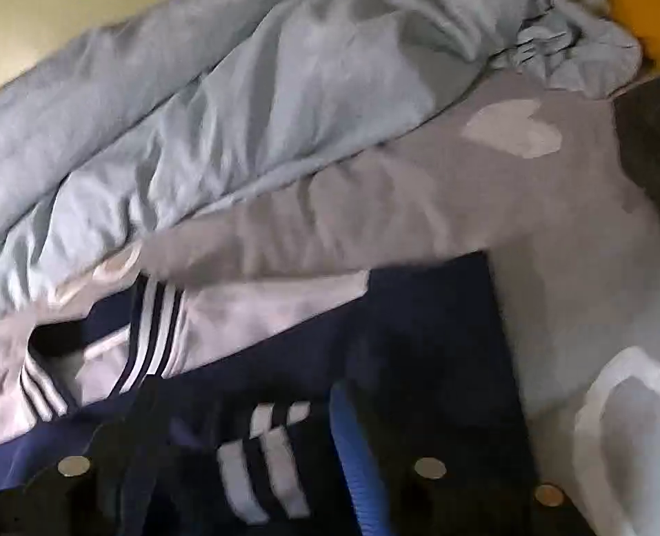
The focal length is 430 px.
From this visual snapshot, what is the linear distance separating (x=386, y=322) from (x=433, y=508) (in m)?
0.173

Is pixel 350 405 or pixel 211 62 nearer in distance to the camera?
pixel 350 405

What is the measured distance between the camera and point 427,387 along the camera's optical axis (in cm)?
20.2

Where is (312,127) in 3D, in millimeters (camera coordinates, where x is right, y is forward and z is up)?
(-15, 437, 150)

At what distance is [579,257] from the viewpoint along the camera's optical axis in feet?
0.799

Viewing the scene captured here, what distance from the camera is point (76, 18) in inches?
23.56

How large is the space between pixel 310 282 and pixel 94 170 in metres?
0.297

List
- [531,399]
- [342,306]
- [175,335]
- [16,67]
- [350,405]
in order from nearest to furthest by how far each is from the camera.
[350,405]
[531,399]
[342,306]
[175,335]
[16,67]

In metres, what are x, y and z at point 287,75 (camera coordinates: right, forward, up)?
(-0.039, 0.424, 0.208)

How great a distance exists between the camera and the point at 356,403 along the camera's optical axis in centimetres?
10.1

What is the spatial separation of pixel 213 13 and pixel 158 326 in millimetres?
374

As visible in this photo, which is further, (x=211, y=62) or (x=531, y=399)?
(x=211, y=62)

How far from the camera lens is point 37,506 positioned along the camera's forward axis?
5.2cm

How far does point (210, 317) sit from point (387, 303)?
5.34 inches

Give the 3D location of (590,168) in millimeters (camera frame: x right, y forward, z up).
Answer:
(227, 306, 83)

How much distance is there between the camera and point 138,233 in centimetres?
43.9

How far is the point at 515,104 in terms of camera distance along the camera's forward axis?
42.9 cm

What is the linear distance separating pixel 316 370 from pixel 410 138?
0.987 feet

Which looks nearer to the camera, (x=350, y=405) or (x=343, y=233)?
(x=350, y=405)

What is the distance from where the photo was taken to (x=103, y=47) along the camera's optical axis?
41.4cm

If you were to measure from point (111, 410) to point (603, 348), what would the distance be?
308 mm

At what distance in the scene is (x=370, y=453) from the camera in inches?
3.19

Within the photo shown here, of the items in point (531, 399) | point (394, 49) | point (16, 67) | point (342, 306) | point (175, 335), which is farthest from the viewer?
point (16, 67)
